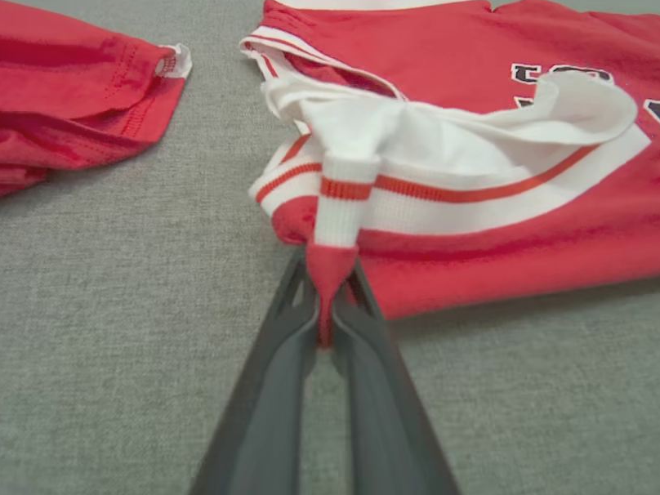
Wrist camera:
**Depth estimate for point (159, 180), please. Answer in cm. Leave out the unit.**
16.3

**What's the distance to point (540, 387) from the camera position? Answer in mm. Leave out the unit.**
132

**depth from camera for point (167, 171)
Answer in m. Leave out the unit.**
0.166

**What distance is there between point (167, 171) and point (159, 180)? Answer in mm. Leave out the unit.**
6

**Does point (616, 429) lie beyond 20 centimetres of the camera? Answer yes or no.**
No

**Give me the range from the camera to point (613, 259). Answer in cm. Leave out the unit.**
15.0

